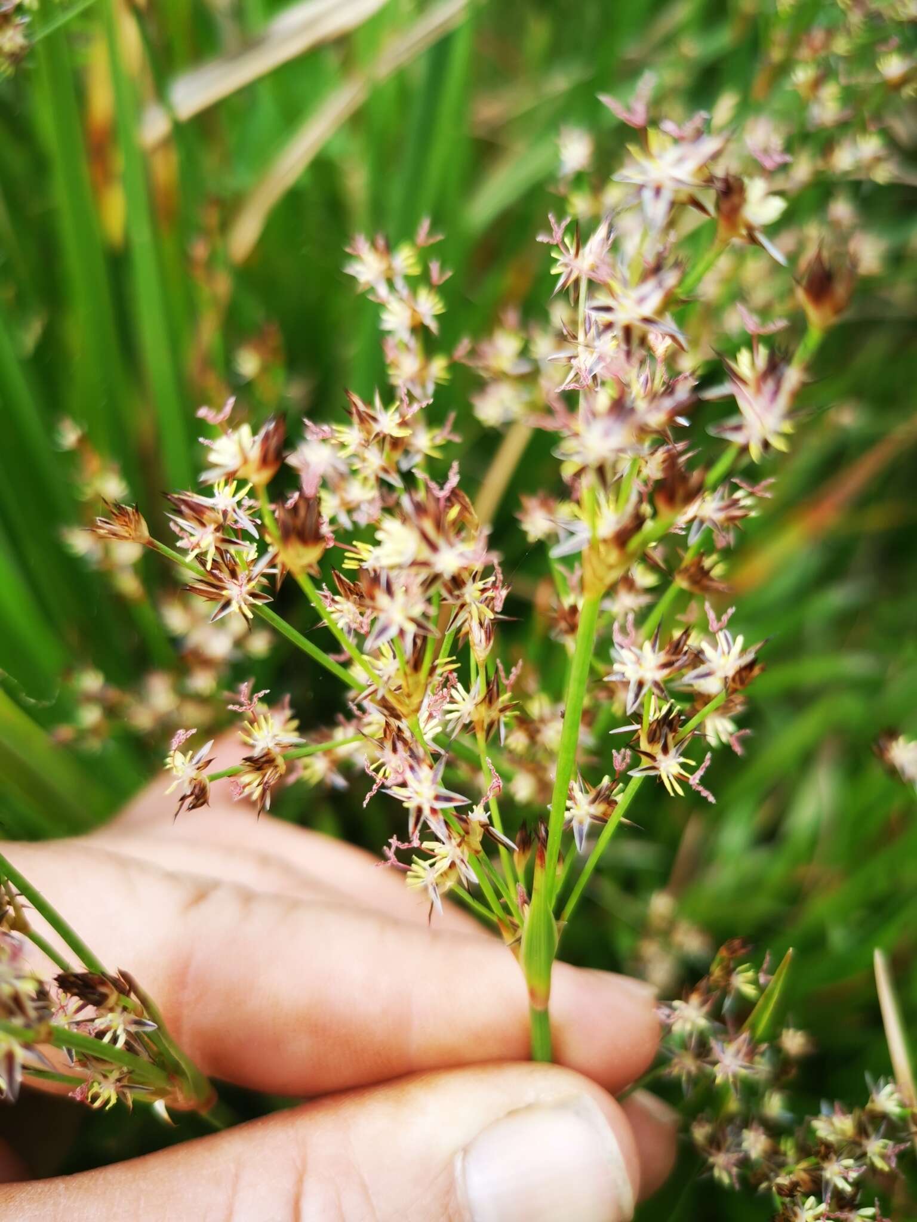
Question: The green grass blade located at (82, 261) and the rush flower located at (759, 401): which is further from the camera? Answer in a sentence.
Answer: The green grass blade is more distant.

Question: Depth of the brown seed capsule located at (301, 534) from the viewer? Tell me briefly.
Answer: Maybe 3.7 in.

